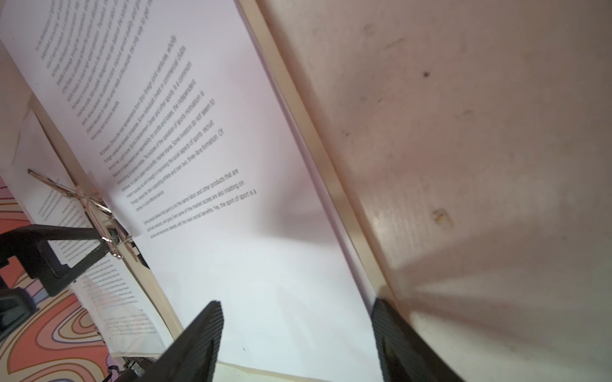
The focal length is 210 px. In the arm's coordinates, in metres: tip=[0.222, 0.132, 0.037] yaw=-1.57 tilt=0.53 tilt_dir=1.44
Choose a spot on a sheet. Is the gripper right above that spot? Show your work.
Sheet: pixel (145, 76)
Where the gripper would land: (317, 273)
Offset right in the image ≈ -0.107 m
Offset up in the image ≈ 0.091 m
Image right, in the arm's axes = (cos(yaw), sin(yaw)) = (cos(-1.57), sin(-1.57)) = (0.001, -1.000)
Image up, in the arm's axes = (-sin(yaw), cos(yaw)) = (1.000, 0.001)
Move = offset right × image right + offset up × image up = -0.107 × (0.001, -1.000) + 0.091 × (1.000, 0.001) = (0.091, 0.107) m
Target = tip + move = (0.222, 0.132) + (0.091, 0.107) = (0.313, 0.239) m
Distance to move = √(0.091² + 0.107²) = 0.140 m
Lined up (within 0.02 m)? 0.140 ≥ 0.02, so no
